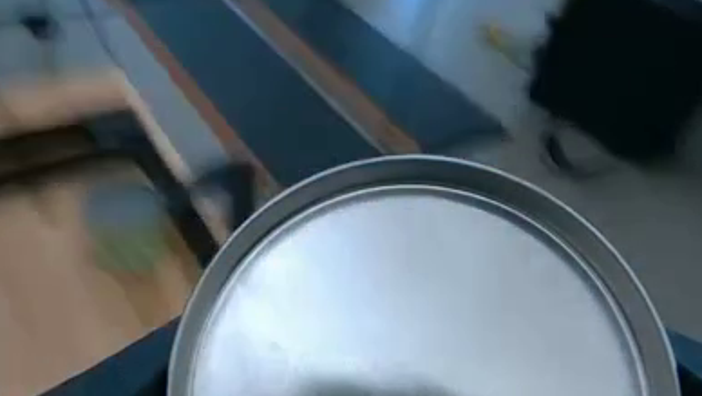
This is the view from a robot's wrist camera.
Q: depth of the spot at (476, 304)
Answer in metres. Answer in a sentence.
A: The depth of the spot at (476, 304) is 0.087 metres.
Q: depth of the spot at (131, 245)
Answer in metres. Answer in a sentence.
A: The depth of the spot at (131, 245) is 0.490 metres.
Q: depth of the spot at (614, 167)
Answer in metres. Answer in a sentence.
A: The depth of the spot at (614, 167) is 2.184 metres.
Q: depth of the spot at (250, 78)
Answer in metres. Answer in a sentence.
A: The depth of the spot at (250, 78) is 2.252 metres.
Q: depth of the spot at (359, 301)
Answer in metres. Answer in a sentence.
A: The depth of the spot at (359, 301) is 0.087 metres.
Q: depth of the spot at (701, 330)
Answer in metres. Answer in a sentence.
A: The depth of the spot at (701, 330) is 1.668 metres.
